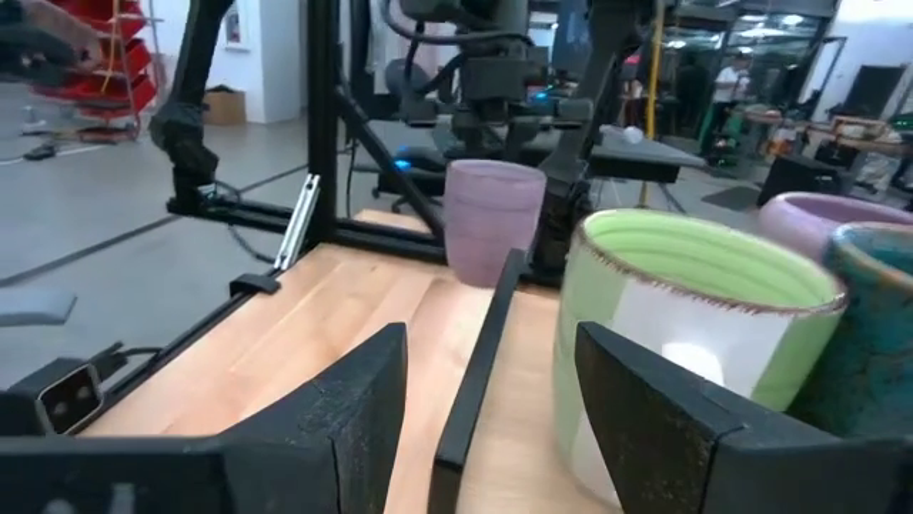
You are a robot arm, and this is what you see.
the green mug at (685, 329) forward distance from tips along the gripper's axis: 20 mm.
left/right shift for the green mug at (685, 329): Right 56 mm.
